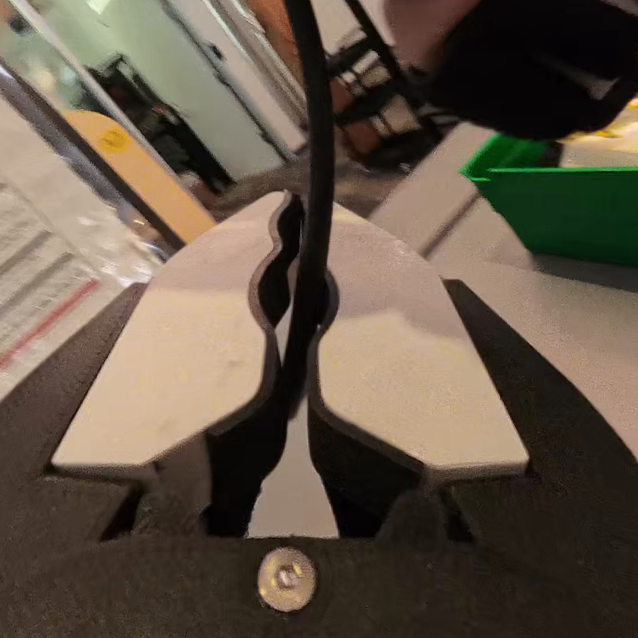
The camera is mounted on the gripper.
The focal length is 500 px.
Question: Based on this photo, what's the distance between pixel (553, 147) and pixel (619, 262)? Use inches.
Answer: About 3.9 in.

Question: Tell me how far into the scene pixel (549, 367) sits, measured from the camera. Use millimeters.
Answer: About 82 mm from the camera.

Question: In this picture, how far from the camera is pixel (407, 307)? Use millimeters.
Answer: Depth: 91 mm.

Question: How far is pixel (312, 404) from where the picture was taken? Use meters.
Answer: About 0.076 m from the camera.

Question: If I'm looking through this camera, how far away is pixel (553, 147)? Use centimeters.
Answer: I'd say 36.2 cm.

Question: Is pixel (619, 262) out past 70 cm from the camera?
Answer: No

